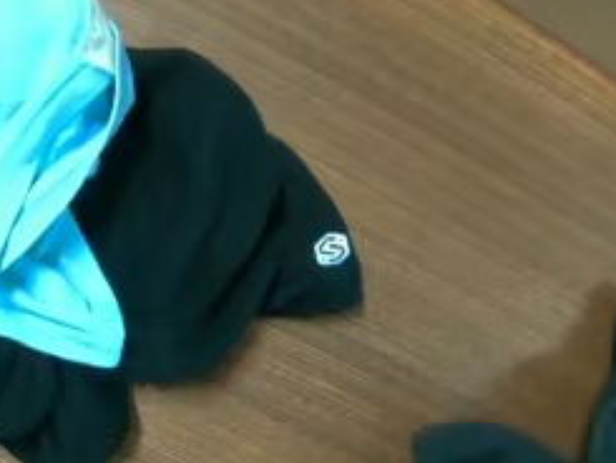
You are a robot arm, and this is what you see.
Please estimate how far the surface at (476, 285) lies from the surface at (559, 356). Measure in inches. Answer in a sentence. The actual distance between the surface at (476, 285) and the surface at (559, 356) is close to 2.5 inches.
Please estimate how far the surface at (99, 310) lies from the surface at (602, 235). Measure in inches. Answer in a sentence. The actual distance between the surface at (99, 310) and the surface at (602, 235) is close to 11.7 inches.
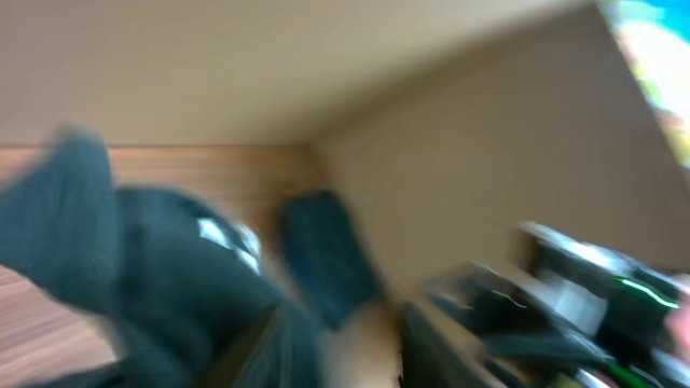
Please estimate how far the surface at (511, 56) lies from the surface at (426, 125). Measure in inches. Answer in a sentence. The actual distance between the surface at (511, 56) and the surface at (426, 125) is close to 8.8 inches.
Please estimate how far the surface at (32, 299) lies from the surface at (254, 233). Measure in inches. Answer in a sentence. The actual distance between the surface at (32, 299) and the surface at (254, 233) is close to 13.1 inches.
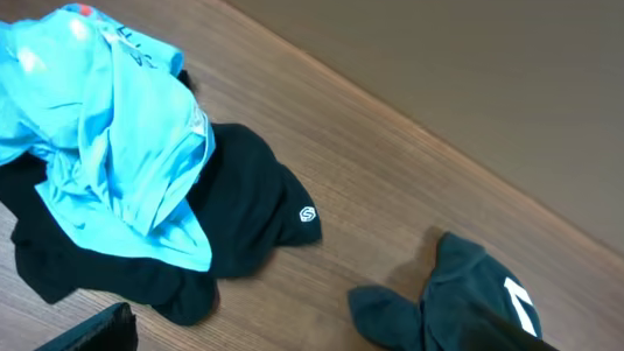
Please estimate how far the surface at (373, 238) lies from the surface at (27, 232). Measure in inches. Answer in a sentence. The actual distance between the surface at (373, 238) and the surface at (27, 232) is close to 14.5 inches.
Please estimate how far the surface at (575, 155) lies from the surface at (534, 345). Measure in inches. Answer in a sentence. The actual distance between the surface at (575, 155) and the surface at (534, 345) is close to 17.9 inches.
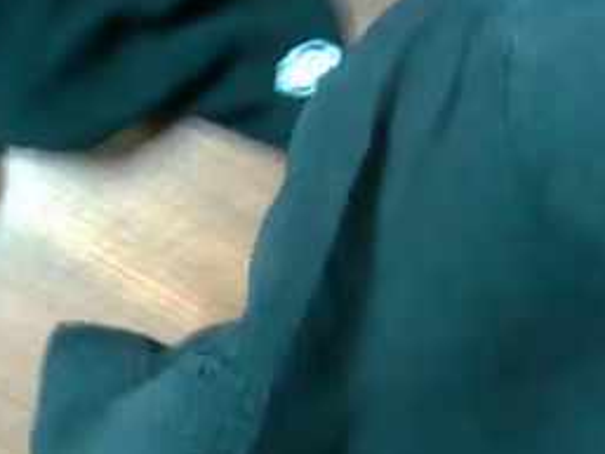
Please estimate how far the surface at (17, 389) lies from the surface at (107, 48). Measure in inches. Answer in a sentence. The actual distance between the surface at (17, 389) and the surface at (107, 48) is close to 5.8 inches.
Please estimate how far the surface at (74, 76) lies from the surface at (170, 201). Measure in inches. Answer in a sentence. The actual distance between the surface at (74, 76) and the surface at (170, 201) is close to 2.6 inches.
